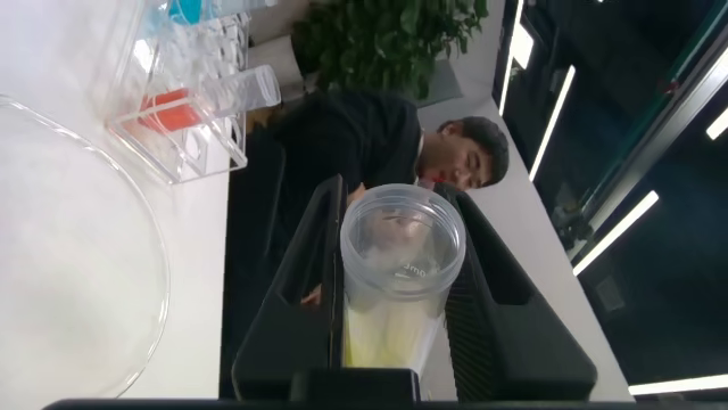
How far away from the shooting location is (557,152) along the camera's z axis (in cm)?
466.3

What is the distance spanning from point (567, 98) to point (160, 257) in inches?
195.28

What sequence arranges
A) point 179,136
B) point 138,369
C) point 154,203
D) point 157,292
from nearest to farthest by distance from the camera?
point 138,369
point 157,292
point 154,203
point 179,136

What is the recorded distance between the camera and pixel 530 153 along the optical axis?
509.0 cm

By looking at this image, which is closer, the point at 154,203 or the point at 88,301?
the point at 88,301

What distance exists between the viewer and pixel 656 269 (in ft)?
11.860

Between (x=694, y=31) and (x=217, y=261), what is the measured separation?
3938 millimetres

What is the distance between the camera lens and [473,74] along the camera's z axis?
3908 mm

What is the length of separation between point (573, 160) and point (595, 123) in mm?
530

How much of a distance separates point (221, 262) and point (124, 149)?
148mm

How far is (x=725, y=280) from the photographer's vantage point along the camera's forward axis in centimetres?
303.0

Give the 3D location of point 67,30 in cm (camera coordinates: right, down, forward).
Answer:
(-20.3, -12.3, 25.2)

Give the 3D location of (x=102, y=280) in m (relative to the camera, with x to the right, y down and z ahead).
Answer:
(-0.163, 0.045, 0.230)

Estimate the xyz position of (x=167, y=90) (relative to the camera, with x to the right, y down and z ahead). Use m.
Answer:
(-0.186, -0.114, 0.353)

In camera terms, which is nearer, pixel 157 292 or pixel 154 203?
pixel 157 292

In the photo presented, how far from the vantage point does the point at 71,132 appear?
9.20 inches

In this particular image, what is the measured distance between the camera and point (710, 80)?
2630 millimetres

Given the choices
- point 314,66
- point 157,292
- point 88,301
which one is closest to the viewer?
point 88,301

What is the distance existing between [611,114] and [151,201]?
4.511 meters

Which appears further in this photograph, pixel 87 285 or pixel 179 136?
pixel 179 136

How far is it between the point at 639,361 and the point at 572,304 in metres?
2.121

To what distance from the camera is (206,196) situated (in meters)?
0.385

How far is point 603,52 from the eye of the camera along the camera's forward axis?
3685 millimetres
